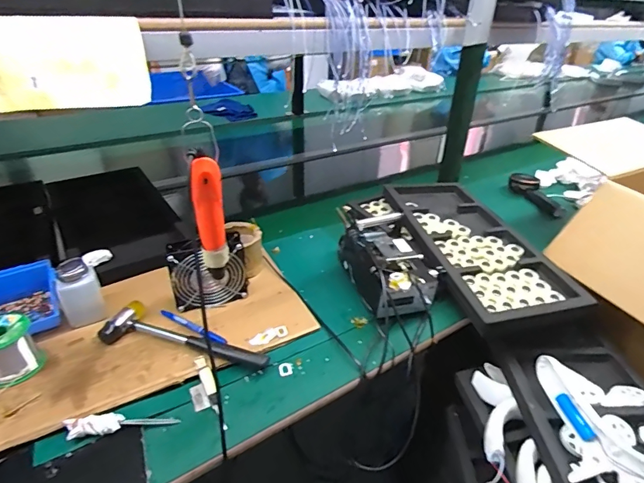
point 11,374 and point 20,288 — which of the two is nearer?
point 11,374

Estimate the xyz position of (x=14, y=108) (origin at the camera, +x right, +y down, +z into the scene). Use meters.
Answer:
(-0.358, -0.157, 0.489)

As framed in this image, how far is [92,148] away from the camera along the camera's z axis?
129.3 cm

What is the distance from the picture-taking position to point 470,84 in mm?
903

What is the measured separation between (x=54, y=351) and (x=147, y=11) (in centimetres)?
50.8

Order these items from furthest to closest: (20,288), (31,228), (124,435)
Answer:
(31,228), (20,288), (124,435)

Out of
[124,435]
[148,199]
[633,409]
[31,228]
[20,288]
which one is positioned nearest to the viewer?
[124,435]

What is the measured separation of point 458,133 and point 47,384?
0.940 meters

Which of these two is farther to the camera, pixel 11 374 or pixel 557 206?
pixel 557 206

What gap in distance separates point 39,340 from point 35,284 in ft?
0.359

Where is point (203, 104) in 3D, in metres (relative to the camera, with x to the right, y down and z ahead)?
(-0.483, -0.564, 1.650)

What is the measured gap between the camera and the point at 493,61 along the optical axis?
2.327 m

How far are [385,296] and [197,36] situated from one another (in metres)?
0.493

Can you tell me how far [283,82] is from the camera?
200.5 cm

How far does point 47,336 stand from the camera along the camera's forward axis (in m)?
0.646

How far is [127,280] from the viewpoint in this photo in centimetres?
76.2

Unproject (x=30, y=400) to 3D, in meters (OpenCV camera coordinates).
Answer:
(-0.373, 0.204, 0.564)

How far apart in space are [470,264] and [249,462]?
77.6cm

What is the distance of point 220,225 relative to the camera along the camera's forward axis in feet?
1.866

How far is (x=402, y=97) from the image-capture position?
1.876 m

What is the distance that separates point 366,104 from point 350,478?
57.76 inches

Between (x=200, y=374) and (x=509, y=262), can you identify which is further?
(x=509, y=262)

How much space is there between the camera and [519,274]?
2.362ft
